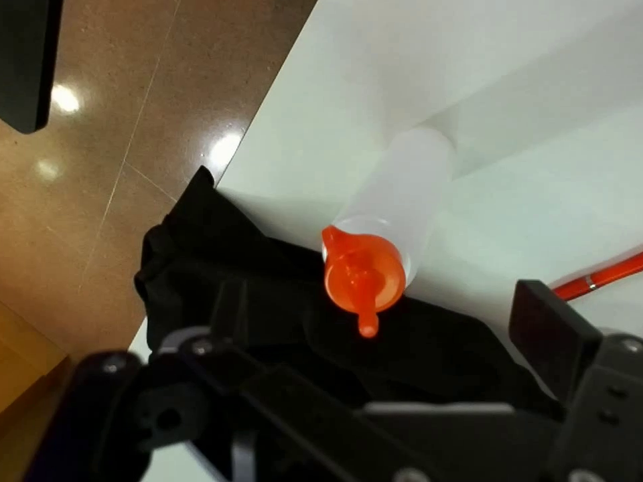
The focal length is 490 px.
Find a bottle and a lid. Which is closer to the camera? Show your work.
Bottle: at (411, 185), depth ≈ 30.5 cm
Lid: at (367, 268), depth ≈ 25.0 cm
Depths: 25.0 < 30.5
Closer to the camera: lid
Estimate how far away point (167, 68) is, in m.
1.345
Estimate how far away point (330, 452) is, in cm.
7.6
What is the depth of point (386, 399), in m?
0.458
